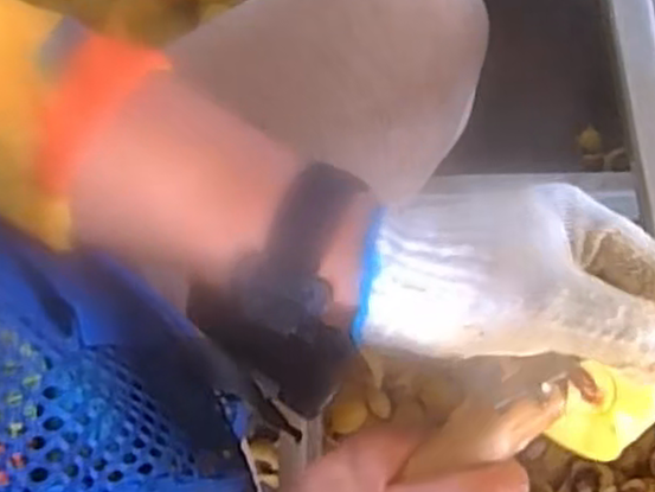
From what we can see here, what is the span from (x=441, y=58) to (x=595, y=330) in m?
0.198

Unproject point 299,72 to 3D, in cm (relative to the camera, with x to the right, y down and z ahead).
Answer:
(-1.4, -8.8, 42.5)

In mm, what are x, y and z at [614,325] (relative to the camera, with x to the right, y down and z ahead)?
(91, 25, 263)

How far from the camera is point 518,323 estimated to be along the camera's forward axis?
0.275m

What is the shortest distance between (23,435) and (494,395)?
14.8 centimetres

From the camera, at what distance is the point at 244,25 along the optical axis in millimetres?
432

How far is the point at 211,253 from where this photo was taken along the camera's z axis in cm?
31.0

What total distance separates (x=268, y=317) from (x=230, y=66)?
168 mm

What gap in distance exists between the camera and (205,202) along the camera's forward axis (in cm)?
30.6

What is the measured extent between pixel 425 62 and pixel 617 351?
0.205m

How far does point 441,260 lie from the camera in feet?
0.936

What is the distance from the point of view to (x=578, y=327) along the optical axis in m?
0.267

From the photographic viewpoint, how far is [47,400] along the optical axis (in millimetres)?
262

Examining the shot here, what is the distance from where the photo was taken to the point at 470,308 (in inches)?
11.07

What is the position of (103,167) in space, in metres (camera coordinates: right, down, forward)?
(-0.078, -0.028, 0.304)

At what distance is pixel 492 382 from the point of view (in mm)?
294
